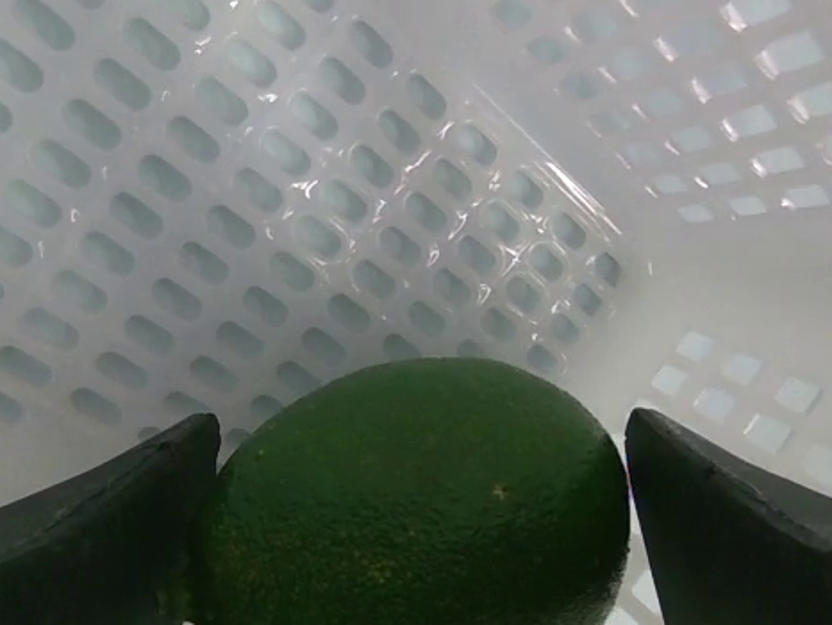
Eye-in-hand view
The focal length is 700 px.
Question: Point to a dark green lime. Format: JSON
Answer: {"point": [415, 529]}

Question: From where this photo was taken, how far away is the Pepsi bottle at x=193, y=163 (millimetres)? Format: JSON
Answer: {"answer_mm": null}

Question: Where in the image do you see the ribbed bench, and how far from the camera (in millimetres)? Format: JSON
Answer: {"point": null, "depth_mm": null}

